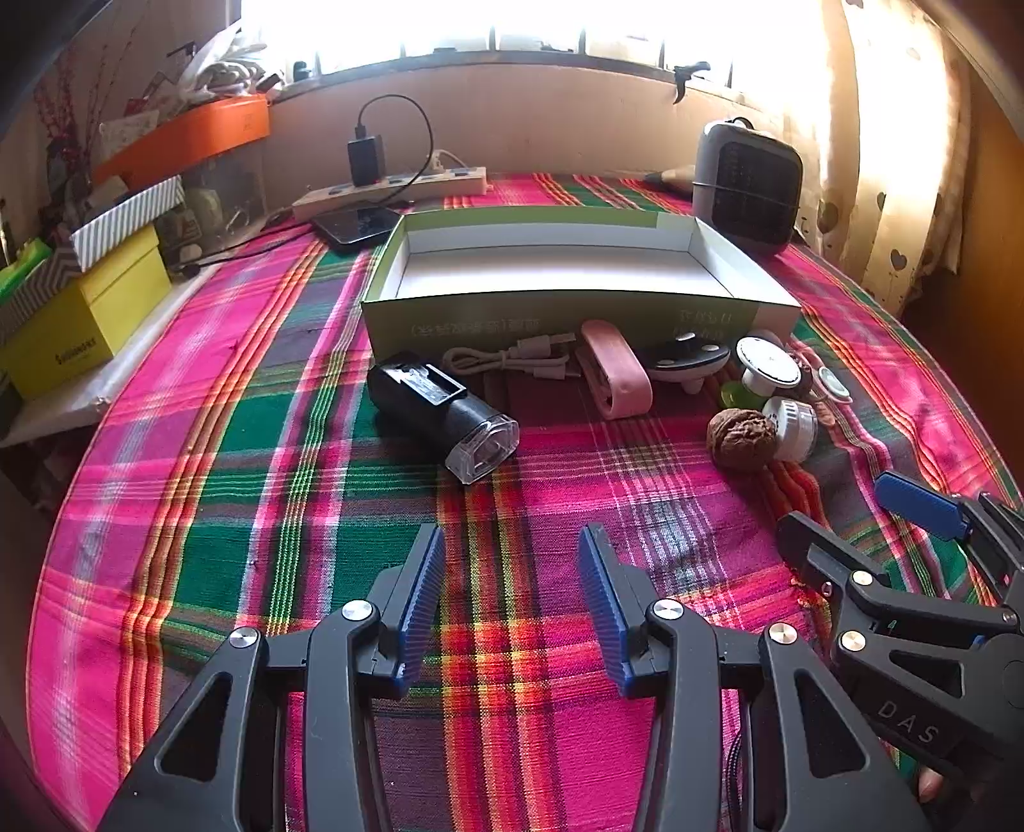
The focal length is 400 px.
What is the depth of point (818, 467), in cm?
14.2
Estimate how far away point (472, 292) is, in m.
0.162
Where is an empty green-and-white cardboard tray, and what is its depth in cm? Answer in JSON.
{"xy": [564, 314], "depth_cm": 17.4}
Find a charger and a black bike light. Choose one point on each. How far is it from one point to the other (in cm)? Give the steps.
Charger: pixel (366, 161), depth ≈ 38.0 cm
Black bike light: pixel (442, 413), depth ≈ 13.7 cm
Offset in the image plane ≈ 36.7 cm
Depth offset = 38.0 - 13.7 = 24.3 cm
Straight-line distance = √(offset in the image plane² + depth offset²) = √(36.7² + 24.3²) = 44.0 cm
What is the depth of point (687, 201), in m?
0.454
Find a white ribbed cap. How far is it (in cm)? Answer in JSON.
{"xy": [791, 426], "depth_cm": 13.0}
